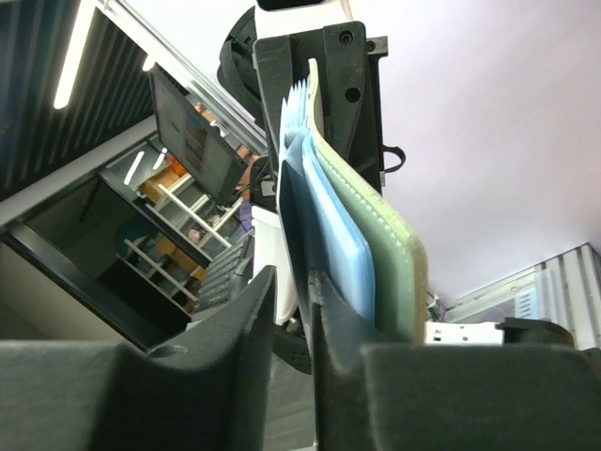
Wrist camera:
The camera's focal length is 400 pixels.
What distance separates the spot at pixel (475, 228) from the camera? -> 702 millimeters
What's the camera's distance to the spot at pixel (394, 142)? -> 670 millimeters
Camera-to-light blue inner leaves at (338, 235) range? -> 119 millimeters
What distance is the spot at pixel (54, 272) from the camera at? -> 3847 millimeters
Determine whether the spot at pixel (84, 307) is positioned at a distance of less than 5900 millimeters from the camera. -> yes
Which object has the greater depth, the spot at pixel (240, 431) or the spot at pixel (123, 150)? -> the spot at pixel (123, 150)
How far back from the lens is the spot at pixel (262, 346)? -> 101 millimeters
